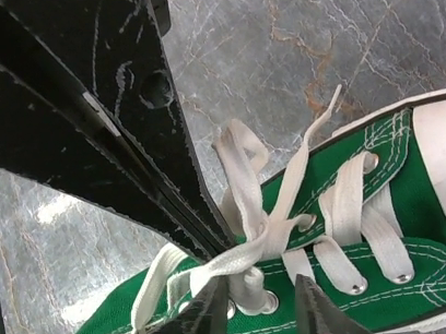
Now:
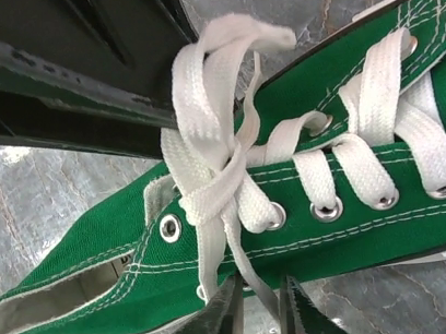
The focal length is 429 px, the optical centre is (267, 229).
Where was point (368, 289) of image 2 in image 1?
out of view
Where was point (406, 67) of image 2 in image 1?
[369, 180]
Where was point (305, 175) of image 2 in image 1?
[291, 269]
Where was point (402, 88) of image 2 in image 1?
[366, 198]
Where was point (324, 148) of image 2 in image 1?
[306, 247]
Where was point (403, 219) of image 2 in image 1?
[374, 300]
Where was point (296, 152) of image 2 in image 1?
[286, 249]
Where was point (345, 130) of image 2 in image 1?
[323, 232]
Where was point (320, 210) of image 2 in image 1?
hidden
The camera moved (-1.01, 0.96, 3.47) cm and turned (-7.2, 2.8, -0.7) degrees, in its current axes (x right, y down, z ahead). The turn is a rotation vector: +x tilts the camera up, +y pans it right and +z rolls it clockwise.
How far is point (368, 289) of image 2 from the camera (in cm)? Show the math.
In image 1: out of view, so can't triangulate
Depth by eye: about 17.8 cm
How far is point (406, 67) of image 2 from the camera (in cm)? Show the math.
In image 1: (369, 180)
Lens distortion: small
Without the rotation = (369, 180) rotated by (7.2, -2.8, 0.7) degrees = (350, 126)
Parallax in y = 126 - 67 = 59 px
Pixels from centre = 126 - 229 = -103 px
Depth = (focal length * move down - pixels from centre * move ahead) / parallax = (429 * 0.96 - (-103) * 3.47) / 59 = (411.84 - (-357.41)) / 59 = 769.25 / 59 = 13.0 cm
